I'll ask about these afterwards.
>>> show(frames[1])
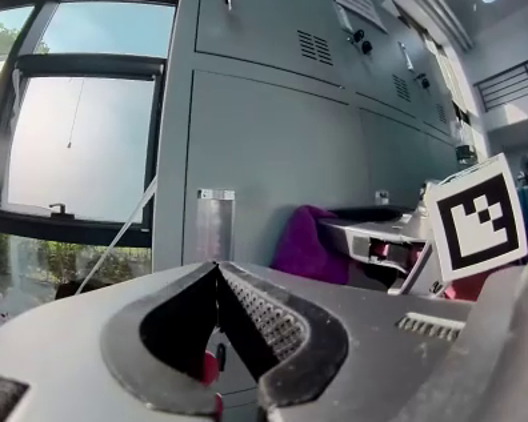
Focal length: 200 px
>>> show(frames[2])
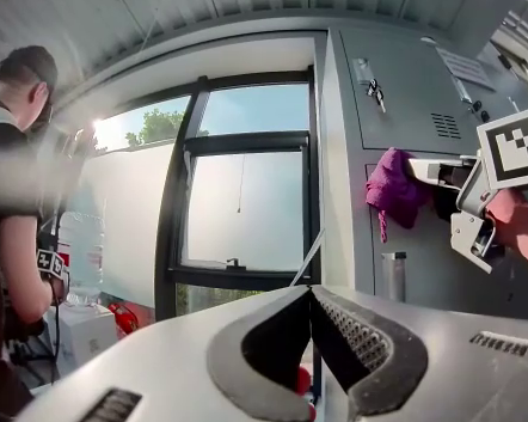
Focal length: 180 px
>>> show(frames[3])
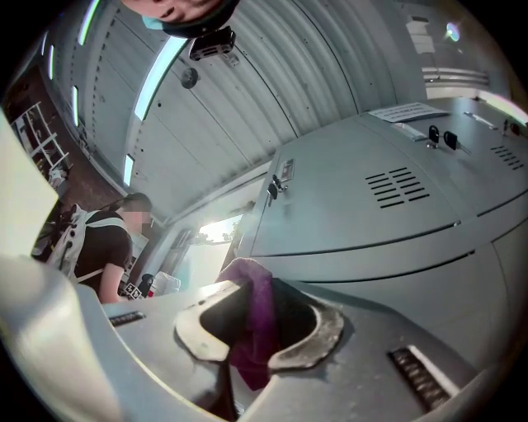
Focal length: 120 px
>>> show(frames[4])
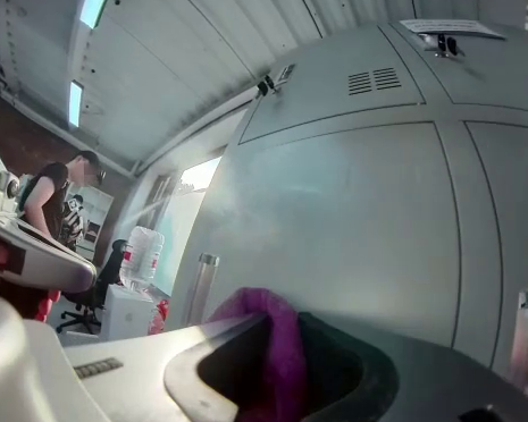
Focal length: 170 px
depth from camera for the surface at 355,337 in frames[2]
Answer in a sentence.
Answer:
Along the camera's viewing axis, the surface at 355,337 in frames[2] is 6.5 centimetres out.
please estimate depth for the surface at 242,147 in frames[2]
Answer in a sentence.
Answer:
As far as I can tell, the surface at 242,147 in frames[2] is 112.7 centimetres from the camera.
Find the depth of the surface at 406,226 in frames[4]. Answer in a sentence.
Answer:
In camera coordinates, the surface at 406,226 in frames[4] has a depth of 8.9 centimetres.
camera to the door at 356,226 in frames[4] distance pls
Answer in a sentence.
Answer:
The camera is separated from the door at 356,226 in frames[4] by 11.1 centimetres.
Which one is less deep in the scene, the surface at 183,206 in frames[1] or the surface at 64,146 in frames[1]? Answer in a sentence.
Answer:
Measured from the camera, the closer of the surface at 183,206 in frames[1] and the surface at 64,146 in frames[1] is the surface at 183,206 in frames[1].
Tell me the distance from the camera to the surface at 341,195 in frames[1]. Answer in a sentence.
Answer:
The camera is separated from the surface at 341,195 in frames[1] by 29.6 centimetres.
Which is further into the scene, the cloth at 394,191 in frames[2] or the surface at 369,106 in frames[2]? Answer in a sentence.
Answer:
Between the cloth at 394,191 in frames[2] and the surface at 369,106 in frames[2], the greater distance from the camera belongs to the surface at 369,106 in frames[2].
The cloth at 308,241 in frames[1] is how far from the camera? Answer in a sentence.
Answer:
The camera sees the cloth at 308,241 in frames[1] at a depth of 22.5 centimetres.
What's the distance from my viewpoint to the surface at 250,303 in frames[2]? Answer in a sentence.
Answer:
The image puts the surface at 250,303 in frames[2] at a depth of 9.2 centimetres.
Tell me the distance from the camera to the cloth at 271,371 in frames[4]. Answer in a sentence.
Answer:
The cloth at 271,371 in frames[4] is at a depth of 7.5 centimetres.
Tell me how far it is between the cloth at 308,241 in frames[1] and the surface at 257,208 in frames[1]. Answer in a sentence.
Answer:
The cloth at 308,241 in frames[1] and the surface at 257,208 in frames[1] are 6.6 centimetres apart.
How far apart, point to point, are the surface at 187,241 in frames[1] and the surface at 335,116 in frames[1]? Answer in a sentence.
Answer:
From the surface at 187,241 in frames[1] to the surface at 335,116 in frames[1] it is 27.7 centimetres.
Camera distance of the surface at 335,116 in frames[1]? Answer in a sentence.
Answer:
The camera is separated from the surface at 335,116 in frames[1] by 29.3 centimetres.
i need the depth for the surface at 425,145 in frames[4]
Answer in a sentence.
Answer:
Relative to the camera, the surface at 425,145 in frames[4] sits at a depth of 10.0 centimetres.
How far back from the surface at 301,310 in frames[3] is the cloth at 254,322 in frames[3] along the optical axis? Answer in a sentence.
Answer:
Compared with the surface at 301,310 in frames[3], the cloth at 254,322 in frames[3] is farther from the lens by 2.1 centimetres.
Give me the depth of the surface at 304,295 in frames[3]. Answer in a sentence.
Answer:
Seen from the camera, the surface at 304,295 in frames[3] lies at a depth of 7.0 centimetres.
